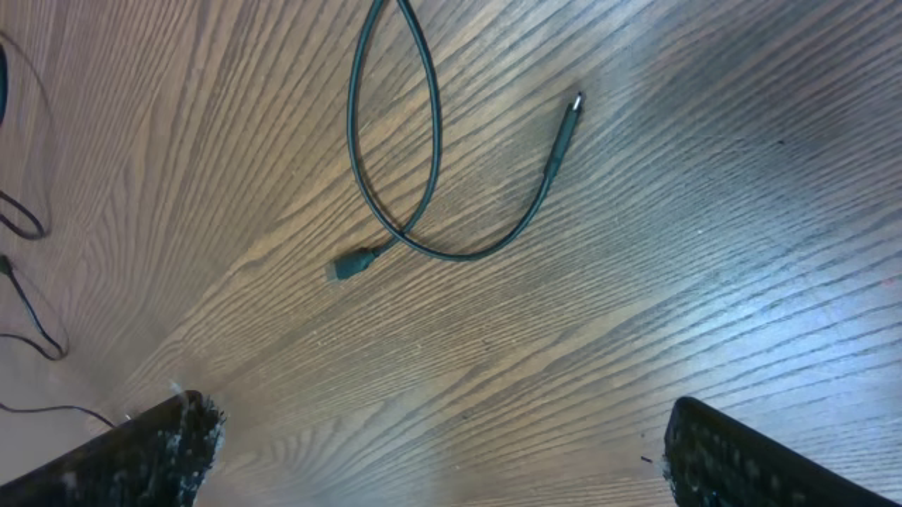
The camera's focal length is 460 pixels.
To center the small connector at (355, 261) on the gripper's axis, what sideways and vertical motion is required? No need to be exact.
Left: 6 centimeters, down: 6 centimeters.

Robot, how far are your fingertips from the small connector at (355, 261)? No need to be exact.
23 centimeters.

